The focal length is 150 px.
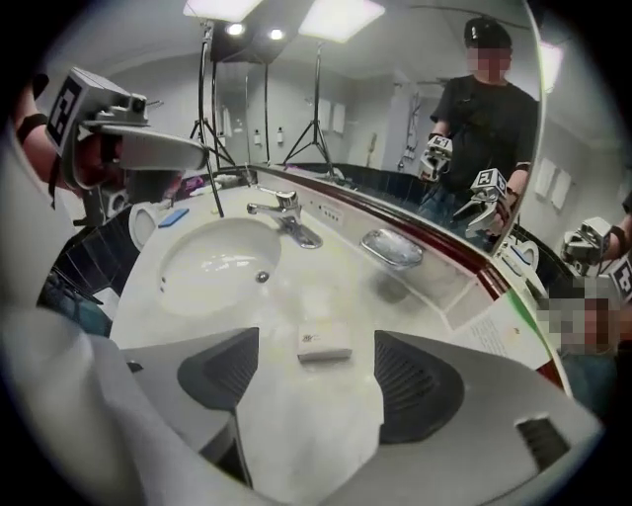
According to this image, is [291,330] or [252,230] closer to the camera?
[291,330]

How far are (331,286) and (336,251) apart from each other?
115 mm

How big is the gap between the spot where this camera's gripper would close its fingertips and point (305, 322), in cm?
12.4

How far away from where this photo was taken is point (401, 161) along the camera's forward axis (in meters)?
1.73

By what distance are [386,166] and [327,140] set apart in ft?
2.67

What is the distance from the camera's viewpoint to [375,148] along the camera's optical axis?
5.015 ft

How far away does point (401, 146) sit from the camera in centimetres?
157.7

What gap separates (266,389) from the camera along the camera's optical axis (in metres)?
0.14

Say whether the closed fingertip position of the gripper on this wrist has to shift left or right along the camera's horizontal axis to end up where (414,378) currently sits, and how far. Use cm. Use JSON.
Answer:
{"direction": "right", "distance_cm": 5.0}

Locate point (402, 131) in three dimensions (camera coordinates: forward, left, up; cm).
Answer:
(144.1, -110.0, 160.0)

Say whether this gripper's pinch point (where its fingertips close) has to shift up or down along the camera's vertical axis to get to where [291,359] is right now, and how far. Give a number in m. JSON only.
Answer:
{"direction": "down", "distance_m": 0.085}

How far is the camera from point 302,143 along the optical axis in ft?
4.63

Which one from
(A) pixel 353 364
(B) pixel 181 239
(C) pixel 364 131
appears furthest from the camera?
(C) pixel 364 131

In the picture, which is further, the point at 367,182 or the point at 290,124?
the point at 367,182

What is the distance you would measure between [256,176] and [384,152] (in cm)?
151.1

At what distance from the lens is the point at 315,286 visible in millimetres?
280

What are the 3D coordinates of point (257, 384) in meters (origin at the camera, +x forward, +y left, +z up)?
(0.142, 0.074, -0.159)

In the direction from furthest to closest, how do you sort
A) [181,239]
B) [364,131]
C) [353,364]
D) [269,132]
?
1. [364,131]
2. [269,132]
3. [181,239]
4. [353,364]

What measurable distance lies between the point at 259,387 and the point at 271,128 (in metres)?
1.83

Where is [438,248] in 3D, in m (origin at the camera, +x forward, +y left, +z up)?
(0.208, -0.202, 0.012)

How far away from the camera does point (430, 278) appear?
235 mm

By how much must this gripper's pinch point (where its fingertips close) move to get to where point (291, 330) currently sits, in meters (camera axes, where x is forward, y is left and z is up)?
(0.101, 0.031, -0.059)

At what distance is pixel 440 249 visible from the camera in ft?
0.67

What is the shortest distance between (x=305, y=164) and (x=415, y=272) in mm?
1808

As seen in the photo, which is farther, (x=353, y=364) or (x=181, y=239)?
(x=181, y=239)

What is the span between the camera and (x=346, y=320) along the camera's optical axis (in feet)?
0.74

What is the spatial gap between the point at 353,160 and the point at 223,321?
223.9 cm
